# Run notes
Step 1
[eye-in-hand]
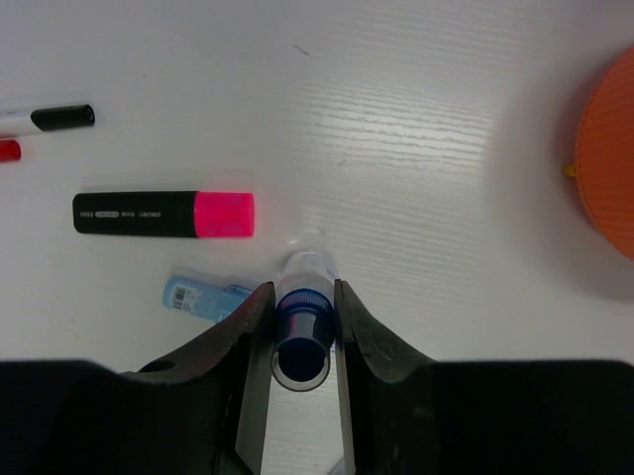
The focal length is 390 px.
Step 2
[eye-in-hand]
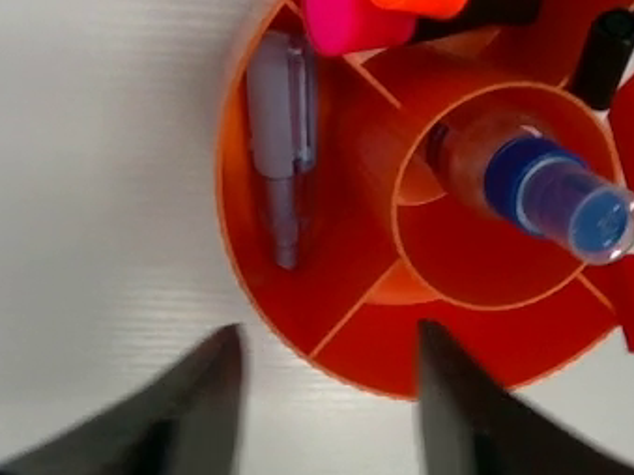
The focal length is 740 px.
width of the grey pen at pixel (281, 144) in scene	0.02 meters
